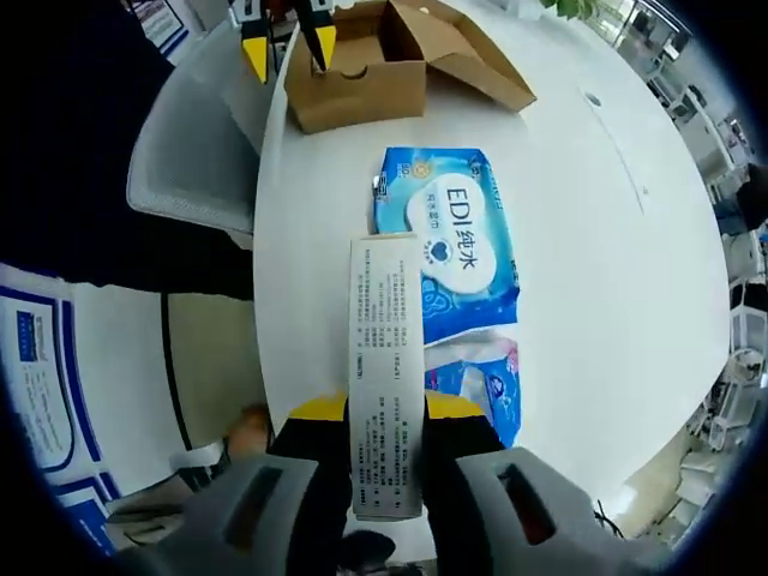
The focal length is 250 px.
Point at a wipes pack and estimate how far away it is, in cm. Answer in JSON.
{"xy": [450, 246], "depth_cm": 20.5}
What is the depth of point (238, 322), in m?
0.98
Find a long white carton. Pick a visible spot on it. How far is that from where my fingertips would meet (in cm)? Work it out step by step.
Where the fingertips would meet: pixel (405, 386), depth: about 12.8 cm
Long white carton: pixel (385, 372), depth: about 8.8 cm
Ahead = object depth - fingertip depth = 8.8 - 12.8 = -4.0 cm
Right of the fingertips: about -1.1 cm
Down from the fingertips: about -2.3 cm
Straight-line distance = sqrt(ahead^2 + right^2 + down^2) = sqrt((-4.0)^2 + (-1.1)^2 + (-2.3)^2) = 4.7 cm
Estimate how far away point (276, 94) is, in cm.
30.4
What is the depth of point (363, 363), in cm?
9.0
